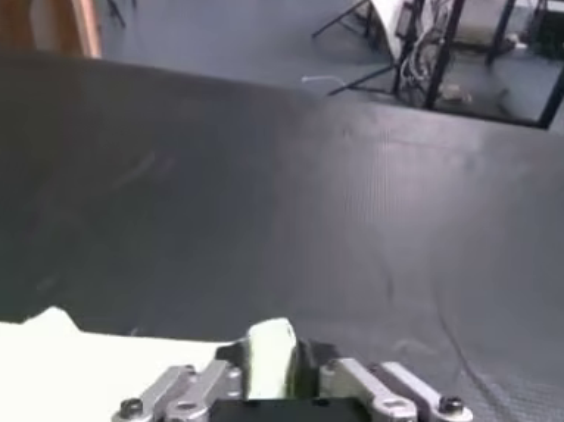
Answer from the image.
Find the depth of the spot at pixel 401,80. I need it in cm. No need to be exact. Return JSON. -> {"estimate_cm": 223}
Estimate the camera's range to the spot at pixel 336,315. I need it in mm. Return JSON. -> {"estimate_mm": 263}
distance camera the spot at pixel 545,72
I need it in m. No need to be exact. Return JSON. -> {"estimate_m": 3.04}
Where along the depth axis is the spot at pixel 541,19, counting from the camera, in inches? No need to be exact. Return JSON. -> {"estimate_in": 134}
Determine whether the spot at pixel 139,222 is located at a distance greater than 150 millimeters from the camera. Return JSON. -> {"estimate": true}
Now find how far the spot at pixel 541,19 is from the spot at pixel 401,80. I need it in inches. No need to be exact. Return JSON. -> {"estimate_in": 72}
